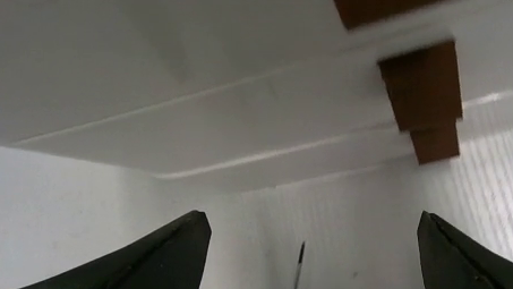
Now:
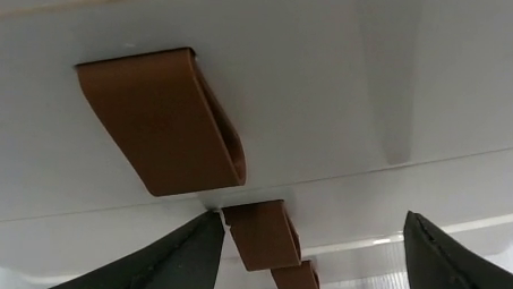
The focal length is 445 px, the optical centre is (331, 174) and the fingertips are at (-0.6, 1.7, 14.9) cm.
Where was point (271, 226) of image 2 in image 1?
[436, 78]
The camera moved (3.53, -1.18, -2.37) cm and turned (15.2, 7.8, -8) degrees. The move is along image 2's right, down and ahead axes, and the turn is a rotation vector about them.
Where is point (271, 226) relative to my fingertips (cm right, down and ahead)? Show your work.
In image 1: (436, 78)
Lens distortion: small
Corrected for the turn = (436, 78) rotated by (-15.2, -7.8, 8) degrees = (376, 209)
Parallax in x = 376 − 271 = 105 px
Pixels from centre = 376 − 331 = 45 px
Depth = (focal length × move right − pixels from centre × move ahead) ÷ parallax = (445 × 3.53 − 45 × (-2.37)) ÷ 105 = (1570.85 − (-106.65)) ÷ 105 = 1677.5 ÷ 105 = 16.0 cm
Right of the camera = (x − centre x) × depth ÷ focal length = (271 − 331) × 16.0 ÷ 445 = -2.2 cm
Down from the camera = (y − centre y) × depth ÷ focal length = (226 − 174) × 16.0 ÷ 445 = 1.9 cm
From the fingertips = (right, down, depth) − fingertips = (-2.2, 1.9, 16.0) − (-0.6, 1.7, 14.9) = (-1.6, 0.2, 1.1) cm
Would the fingertips close on that exact spot? yes
